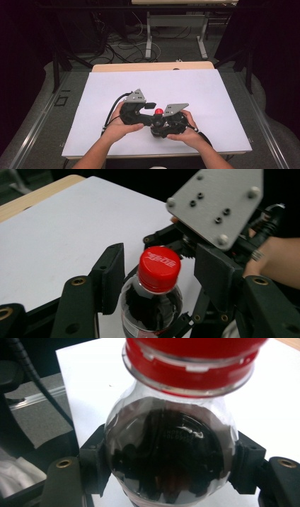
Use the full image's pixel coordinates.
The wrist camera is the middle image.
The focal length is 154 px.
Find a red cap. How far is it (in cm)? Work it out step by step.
Position in the image: (159, 270)
Endpoints: (152, 293), (164, 246)
Size in the image = √((164 − 152)² + (293 − 246)²) = 49 px
True size ≈ 3.7 cm
Distance from the camera = focal length × true size / size in the image = 154 × 3.7 / 49 = 11.6 cm
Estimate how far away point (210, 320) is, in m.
0.146
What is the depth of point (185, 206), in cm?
11.5
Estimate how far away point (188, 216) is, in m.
0.114
